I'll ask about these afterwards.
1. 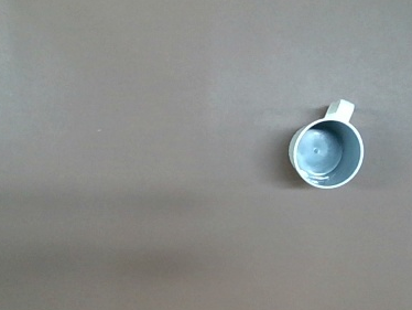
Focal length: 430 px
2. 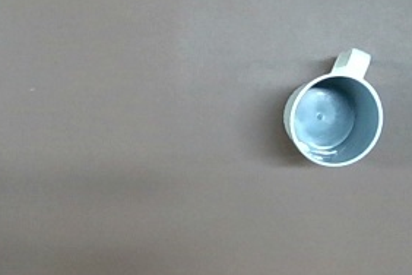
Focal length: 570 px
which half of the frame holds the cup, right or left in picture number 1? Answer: right
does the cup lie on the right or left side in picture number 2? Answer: right
